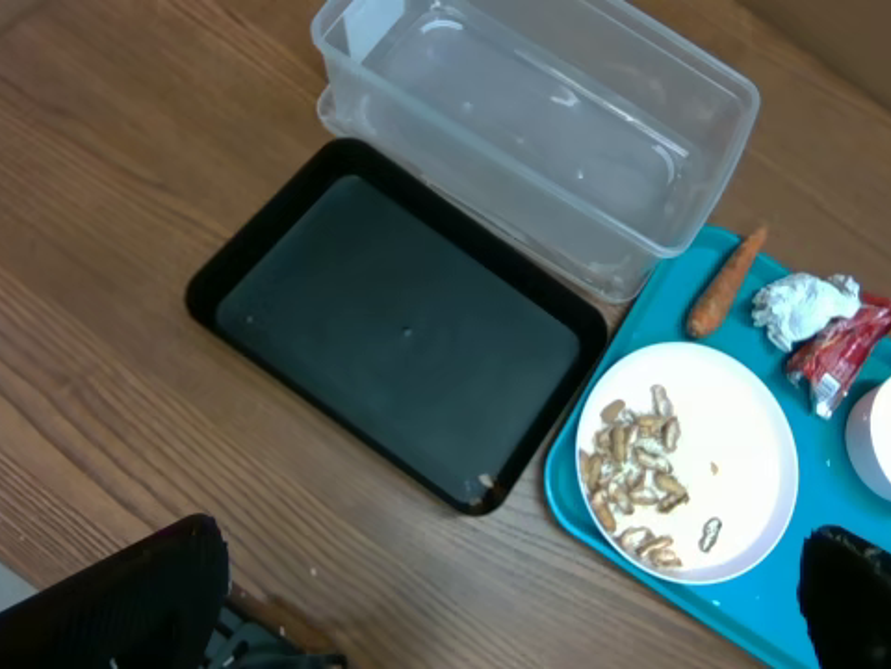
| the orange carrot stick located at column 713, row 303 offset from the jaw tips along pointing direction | 39.7 centimetres |
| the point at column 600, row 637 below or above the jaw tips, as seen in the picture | below |
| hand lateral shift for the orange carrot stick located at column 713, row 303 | right 16.6 centimetres |
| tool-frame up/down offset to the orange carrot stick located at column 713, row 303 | down 12.6 centimetres |
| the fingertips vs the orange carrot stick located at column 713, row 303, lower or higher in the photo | lower |
